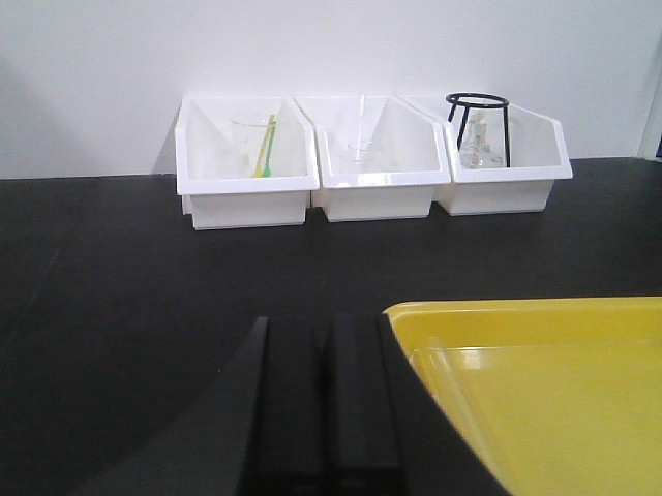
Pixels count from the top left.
nearer item, point [567, 291] vs point [596, 114] - Point [567, 291].
nearer item, point [156, 300] vs point [627, 21] - Point [156, 300].
nearer item, point [469, 176] vs point [580, 438] - Point [580, 438].
